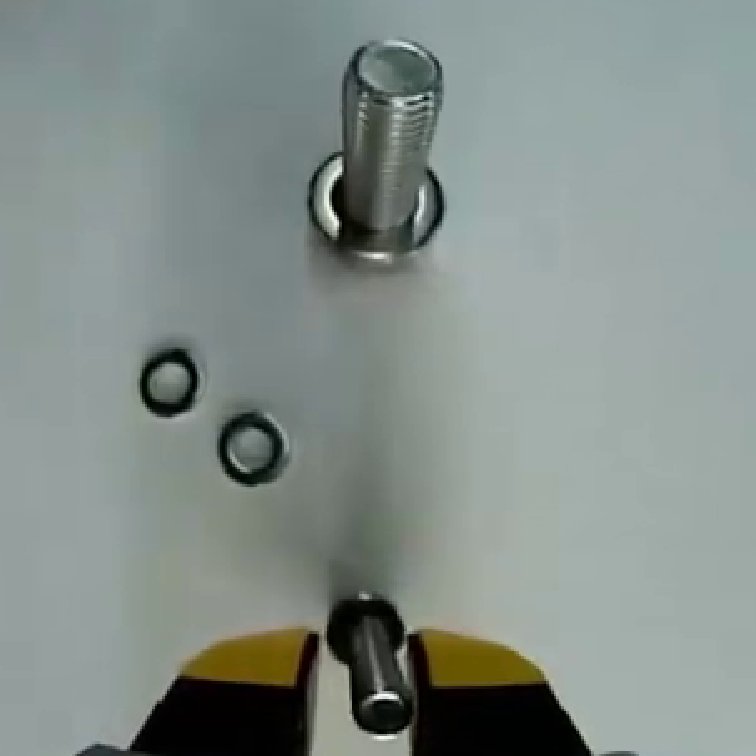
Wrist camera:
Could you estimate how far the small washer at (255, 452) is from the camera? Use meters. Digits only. 0.138
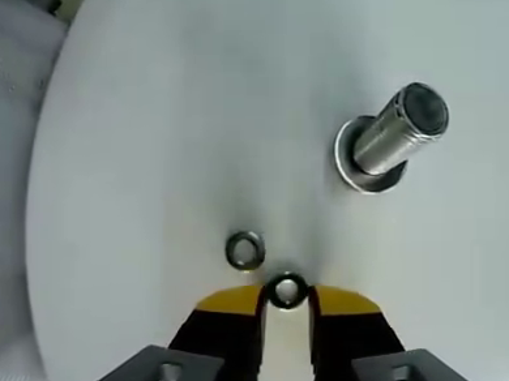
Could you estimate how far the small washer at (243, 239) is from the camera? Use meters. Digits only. 0.127
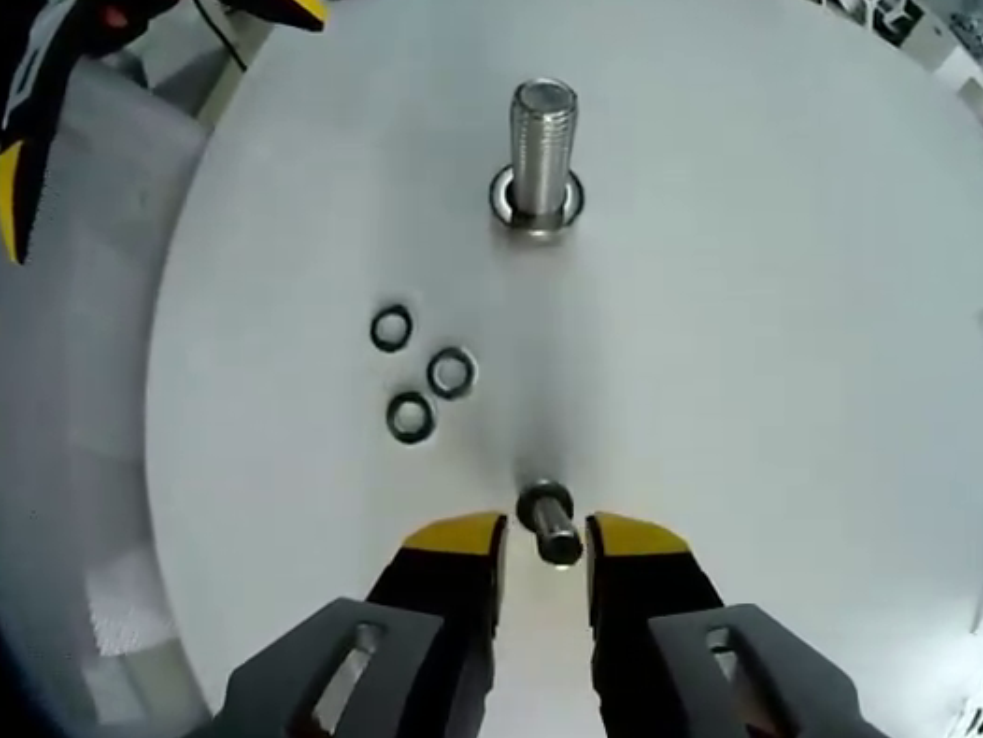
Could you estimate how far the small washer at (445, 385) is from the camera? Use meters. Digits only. 0.141
